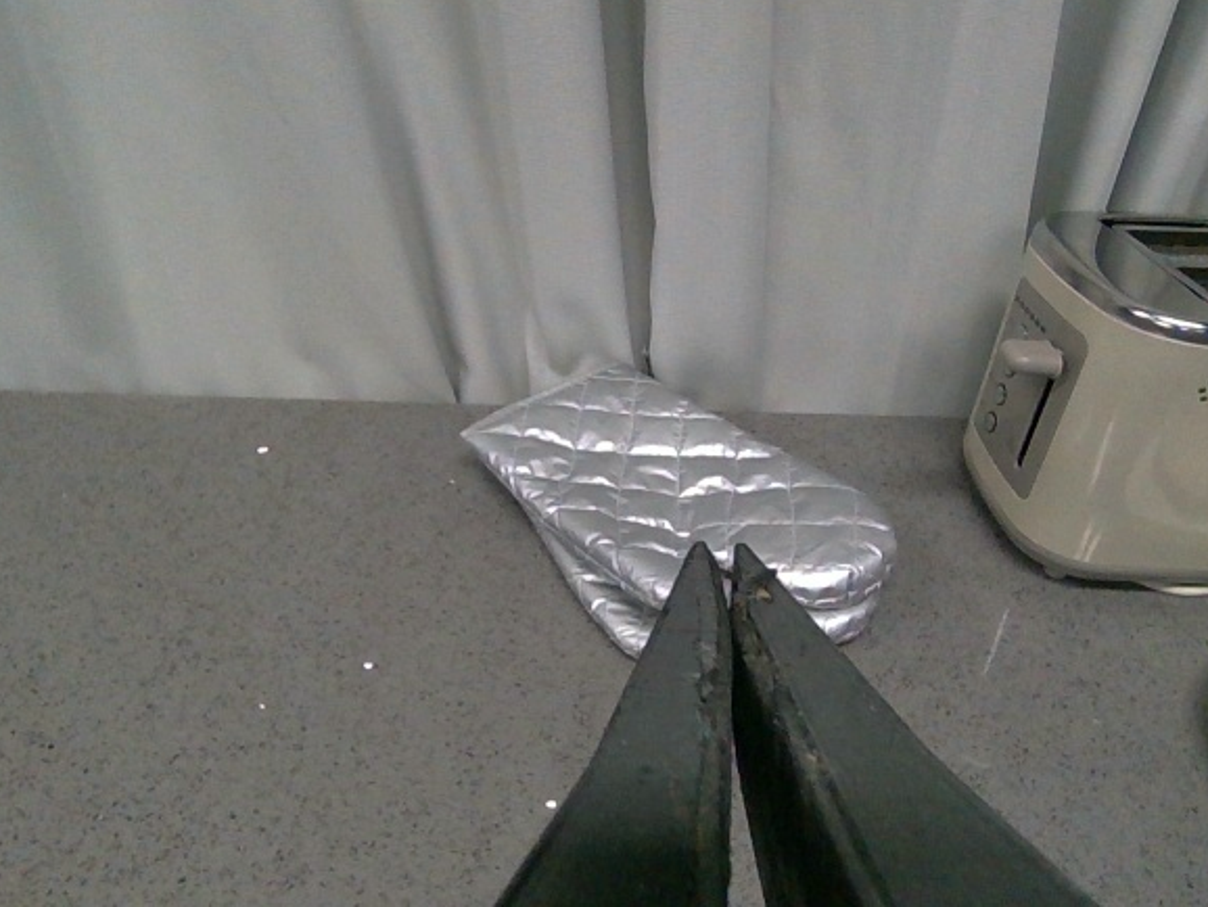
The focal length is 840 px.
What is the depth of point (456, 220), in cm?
59.8
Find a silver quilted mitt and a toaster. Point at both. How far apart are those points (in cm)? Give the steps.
Silver quilted mitt: pixel (621, 473), depth ~ 54.5 cm
Toaster: pixel (1133, 431), depth ~ 44.1 cm
Difference in the image plane ~ 27.5 cm
Depth difference = 54.5 - 44.1 = 10.4 cm
Straight-line distance = sqrt(difference in the image plane**2 + depth difference**2) = sqrt(27.5**2 + 10.4**2) = 29.4 cm
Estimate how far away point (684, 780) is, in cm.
6.3
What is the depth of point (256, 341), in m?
0.643
